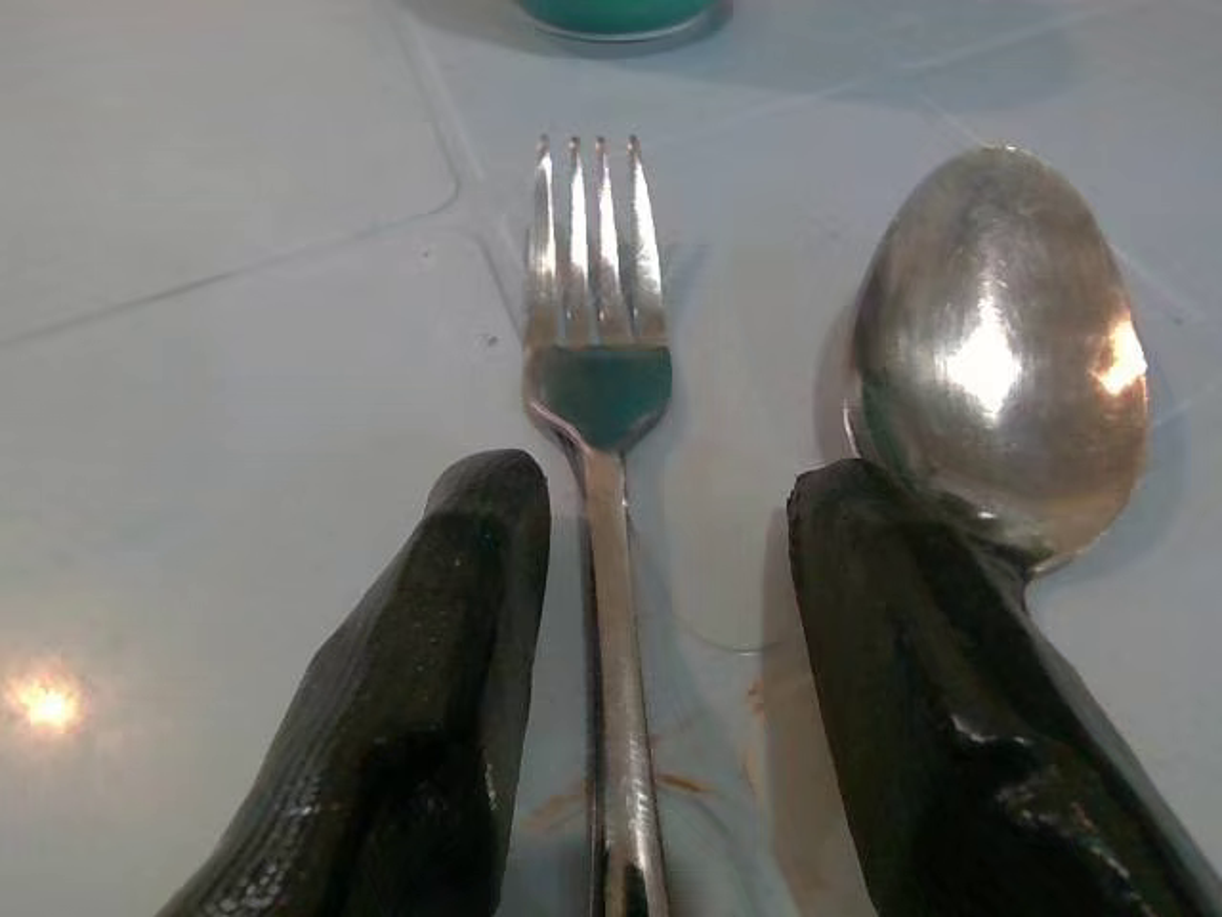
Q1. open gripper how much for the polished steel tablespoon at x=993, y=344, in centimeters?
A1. Close to 4.5 cm.

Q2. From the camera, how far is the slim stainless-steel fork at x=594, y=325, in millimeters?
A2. Maybe 126 mm.

